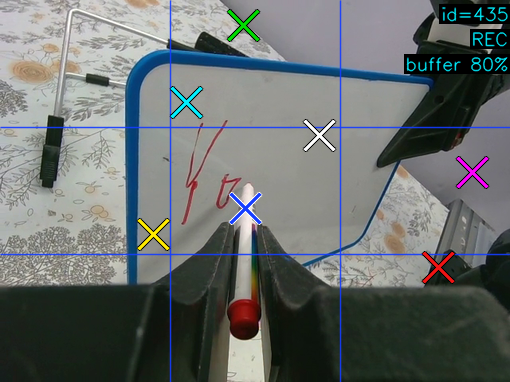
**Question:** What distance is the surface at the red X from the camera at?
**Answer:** 48.4 cm.

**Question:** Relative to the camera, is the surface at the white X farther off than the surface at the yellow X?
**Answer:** Yes.

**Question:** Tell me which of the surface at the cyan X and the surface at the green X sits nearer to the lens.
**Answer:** The surface at the cyan X is closer.

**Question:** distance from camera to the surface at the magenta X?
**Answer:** About 62.9 cm from the camera.

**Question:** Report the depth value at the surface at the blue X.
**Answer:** Maybe 16.8 cm.

